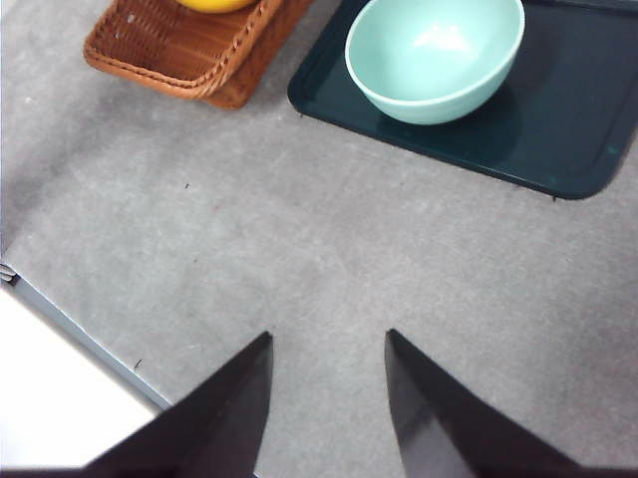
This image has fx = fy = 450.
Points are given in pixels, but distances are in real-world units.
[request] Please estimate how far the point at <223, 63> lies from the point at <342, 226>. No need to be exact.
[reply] 0.16m
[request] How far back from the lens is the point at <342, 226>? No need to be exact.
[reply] 0.34m
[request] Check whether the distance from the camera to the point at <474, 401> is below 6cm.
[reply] no
